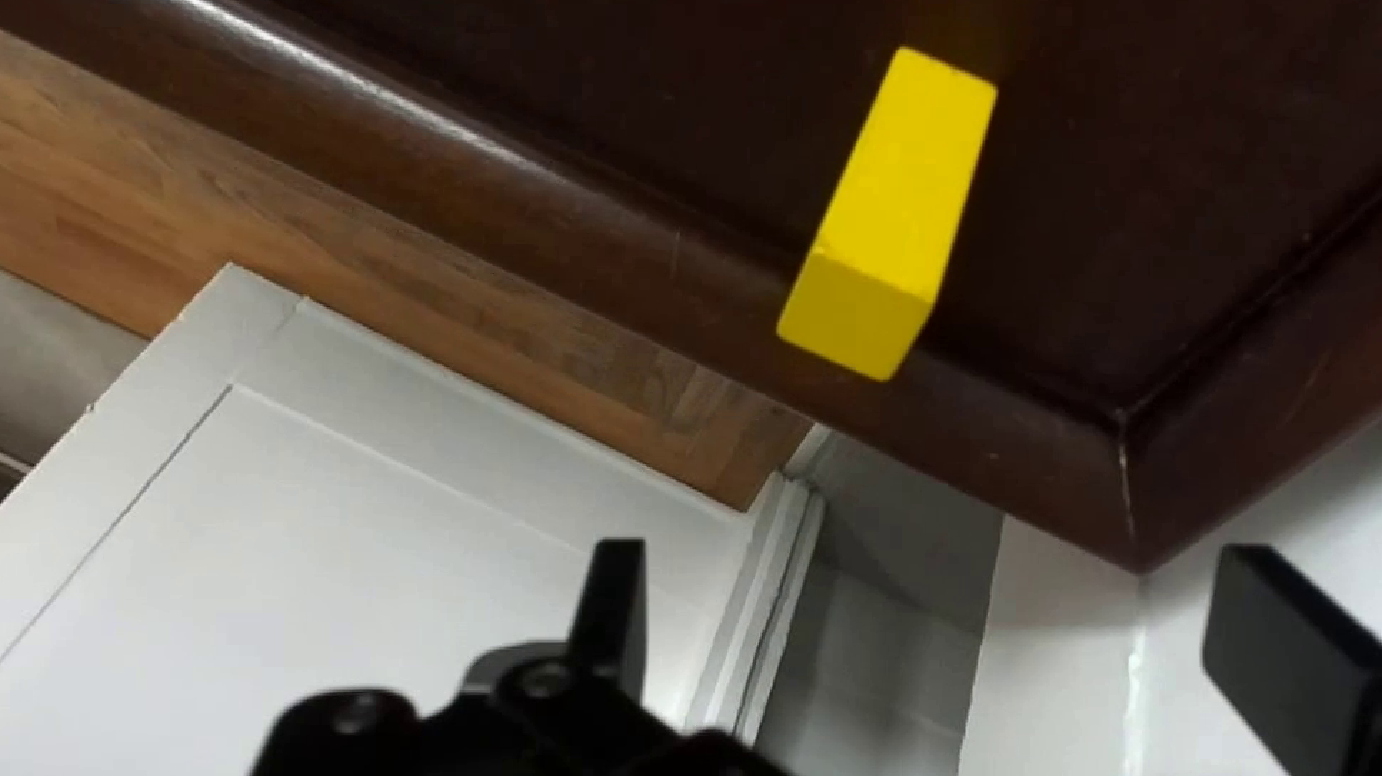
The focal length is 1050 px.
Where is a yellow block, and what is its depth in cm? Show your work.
Pixel: (868, 283)
Opposite edges: (837, 189), (952, 240)
Span in pixels = √((952 - 837)² + (240 - 189)²) = 126 px
Real span ≈ 2.6 cm
Distance from the camera = focal length × real span / span in pixels = 1050 × 2.6 / 126 = 21.7 cm
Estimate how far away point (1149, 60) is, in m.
0.240
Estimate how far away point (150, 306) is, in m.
1.688
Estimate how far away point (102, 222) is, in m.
1.567
